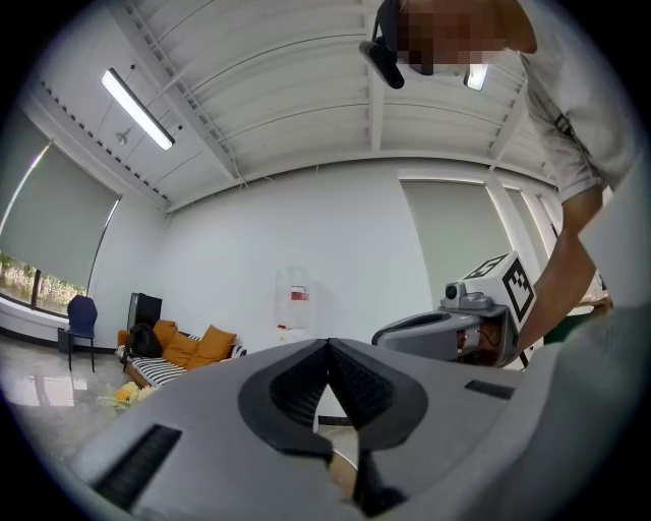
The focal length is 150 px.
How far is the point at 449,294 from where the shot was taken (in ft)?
0.544

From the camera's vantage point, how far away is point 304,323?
1115 mm

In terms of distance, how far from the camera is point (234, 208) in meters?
2.014

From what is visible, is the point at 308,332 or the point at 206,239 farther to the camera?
the point at 206,239

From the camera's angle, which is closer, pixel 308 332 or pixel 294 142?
pixel 308 332

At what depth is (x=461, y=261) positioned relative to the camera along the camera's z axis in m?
1.293

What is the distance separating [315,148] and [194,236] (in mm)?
2280

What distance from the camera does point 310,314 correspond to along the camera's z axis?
1.203 m

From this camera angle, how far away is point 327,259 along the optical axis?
145.2cm

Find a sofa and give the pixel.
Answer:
(183, 351)

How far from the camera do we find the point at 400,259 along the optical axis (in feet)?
4.331

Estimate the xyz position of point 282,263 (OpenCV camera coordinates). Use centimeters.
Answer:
(-44.3, 2.9, 152.8)

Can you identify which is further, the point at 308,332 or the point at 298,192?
the point at 298,192

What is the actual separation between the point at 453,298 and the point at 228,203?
2743mm

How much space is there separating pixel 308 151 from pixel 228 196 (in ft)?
4.810

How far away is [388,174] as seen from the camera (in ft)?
5.639

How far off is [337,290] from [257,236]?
112.4 cm

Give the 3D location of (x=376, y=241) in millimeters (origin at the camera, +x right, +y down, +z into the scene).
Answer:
(488, -178, 1425)
